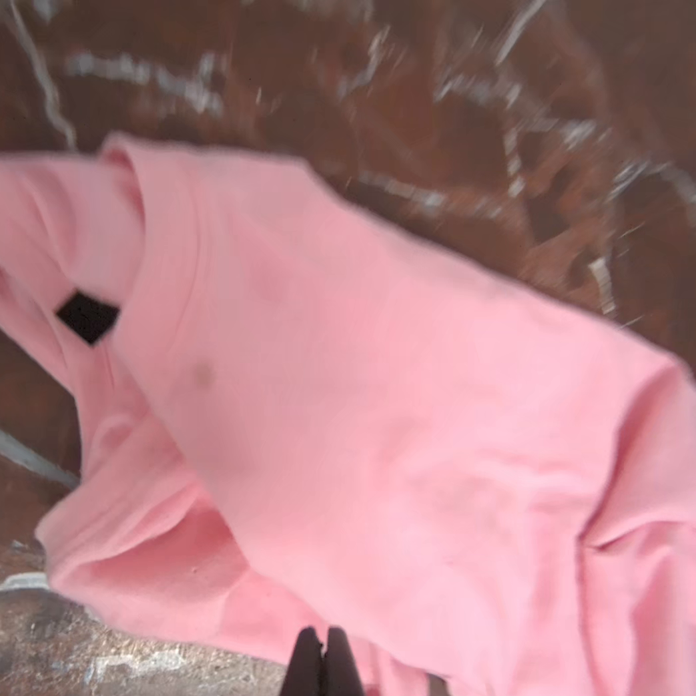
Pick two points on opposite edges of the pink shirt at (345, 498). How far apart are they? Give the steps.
Physical size ≈ 17.7 cm
Edges: (263, 657), (470, 261)
Size in the image = √((470 - 263)² + (657 - 261)²) = 447 px
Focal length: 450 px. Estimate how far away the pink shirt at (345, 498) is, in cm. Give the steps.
Depth = focal length · physical size / size in the image = 450 · 17.7 / 447 = 17.8 cm
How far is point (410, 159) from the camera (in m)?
0.202
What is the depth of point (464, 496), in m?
0.188
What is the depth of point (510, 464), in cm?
20.6
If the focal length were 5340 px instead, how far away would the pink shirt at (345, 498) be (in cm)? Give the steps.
Depth = focal length · physical size / size in the image = 5340 · 17.7 / 447 = 211.4 cm
